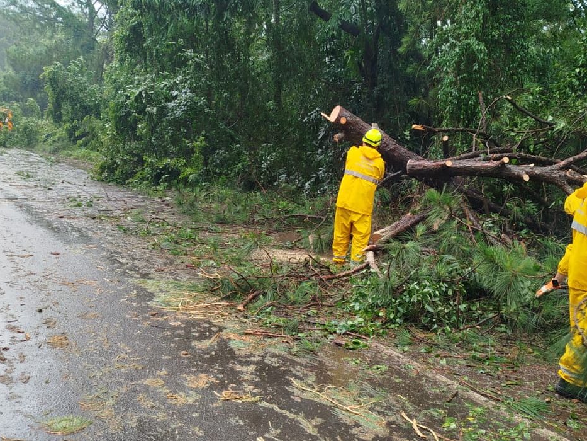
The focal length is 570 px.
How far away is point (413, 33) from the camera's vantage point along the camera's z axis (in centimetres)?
1037

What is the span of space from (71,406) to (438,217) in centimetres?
462

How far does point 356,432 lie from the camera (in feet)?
10.4

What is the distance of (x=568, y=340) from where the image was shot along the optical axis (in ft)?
12.3

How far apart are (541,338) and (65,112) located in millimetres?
27212

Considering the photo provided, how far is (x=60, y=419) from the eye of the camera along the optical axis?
310cm

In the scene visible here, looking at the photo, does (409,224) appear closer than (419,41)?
Yes

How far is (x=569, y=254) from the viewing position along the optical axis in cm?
405

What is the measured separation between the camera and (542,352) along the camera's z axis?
181 inches

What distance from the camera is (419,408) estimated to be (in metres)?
3.50

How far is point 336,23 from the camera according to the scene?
10496 millimetres

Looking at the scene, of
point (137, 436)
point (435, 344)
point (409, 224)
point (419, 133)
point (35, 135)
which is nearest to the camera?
point (137, 436)

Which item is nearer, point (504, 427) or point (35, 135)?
point (504, 427)

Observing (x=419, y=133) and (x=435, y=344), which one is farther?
(x=419, y=133)

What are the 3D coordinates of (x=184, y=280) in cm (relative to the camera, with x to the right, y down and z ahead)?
(-116, 63, 607)

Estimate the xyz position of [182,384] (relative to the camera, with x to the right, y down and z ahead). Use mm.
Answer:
(-698, 1034, 3610)

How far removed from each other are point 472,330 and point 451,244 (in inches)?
55.1

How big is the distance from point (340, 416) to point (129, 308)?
93.7 inches

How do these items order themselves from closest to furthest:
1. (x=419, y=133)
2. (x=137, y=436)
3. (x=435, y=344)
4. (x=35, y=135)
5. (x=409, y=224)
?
(x=137, y=436) < (x=435, y=344) < (x=409, y=224) < (x=419, y=133) < (x=35, y=135)

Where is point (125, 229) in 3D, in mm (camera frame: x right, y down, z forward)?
(-2507, 127, 8560)

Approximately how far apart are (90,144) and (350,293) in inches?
842

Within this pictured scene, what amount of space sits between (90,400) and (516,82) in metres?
7.48

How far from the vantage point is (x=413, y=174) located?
24.0ft
